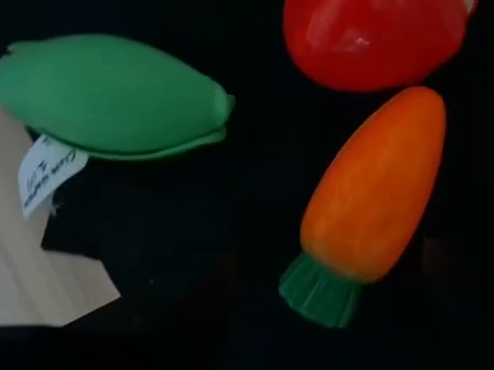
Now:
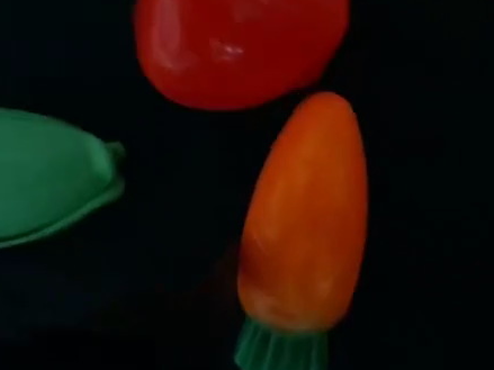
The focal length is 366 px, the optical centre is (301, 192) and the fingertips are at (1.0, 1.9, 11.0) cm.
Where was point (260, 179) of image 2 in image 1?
[345, 146]
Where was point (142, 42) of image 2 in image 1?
[294, 17]
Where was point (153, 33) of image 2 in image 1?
[313, 16]
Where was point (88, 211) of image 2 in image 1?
[191, 147]
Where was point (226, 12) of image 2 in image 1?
[369, 9]
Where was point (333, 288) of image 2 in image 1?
[386, 247]
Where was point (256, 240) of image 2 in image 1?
[330, 194]
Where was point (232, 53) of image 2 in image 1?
[360, 43]
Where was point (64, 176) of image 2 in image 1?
[181, 112]
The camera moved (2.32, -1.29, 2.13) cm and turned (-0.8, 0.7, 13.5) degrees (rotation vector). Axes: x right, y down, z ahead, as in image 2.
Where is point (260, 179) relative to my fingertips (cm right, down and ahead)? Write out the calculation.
In image 1: (345, 146)
Lens distortion: small
With the camera's turn undone = (345, 146) rotated by (0.8, -0.7, -13.5) degrees = (328, 132)
Shift in x = 328 - 260 = 68 px
Pixels from centre = 328 - 301 = 27 px
Depth = (focal length * move right - pixels from centre * move ahead) / shift = (366 * 2.32 - 27 * 2.13) / 68 = (849.12 - 57.51) / 68 = 791.61 / 68 = 11.6 cm
Right of the camera = (x - centre x) * depth / focal length = (260 - 301) * 11.6 / 366 = -1.3 cm
Down from the camera = (y - centre y) * depth / focal length = (179 - 192) * 11.6 / 366 = -0.4 cm
From the fingertips = (right, down, depth) - fingertips = (-1.3, -0.4, 11.6) - (1.0, 1.9, 11.0) = (-2.3, -2.3, 0.6) cm
Between the fingers? no
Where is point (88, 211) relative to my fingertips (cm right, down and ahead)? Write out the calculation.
In image 1: (191, 147)
Lens distortion: small
With the camera's turn undone = (191, 147) rotated by (0.8, -0.7, -13.5) degrees = (178, 169)
Shift in x = 178 - 88 = 90 px
Pixels from centre = 178 - 301 = -123 px
Depth = (focal length * move right - pixels from centre * move ahead) / shift = (366 * 2.32 - (-123) * 2.13) / 90 = (849.12 - (-261.99)) / 90 = 1111.11 / 90 = 12.3 cm
Right of the camera: about -7.3 cm
Down from the camera: about 0.7 cm
From the fingertips = (right, down, depth) - fingertips = (-7.3, 0.7, 12.3) - (1.0, 1.9, 11.0) = (-8.3, -1.2, 1.3) cm
Between the fingers? no
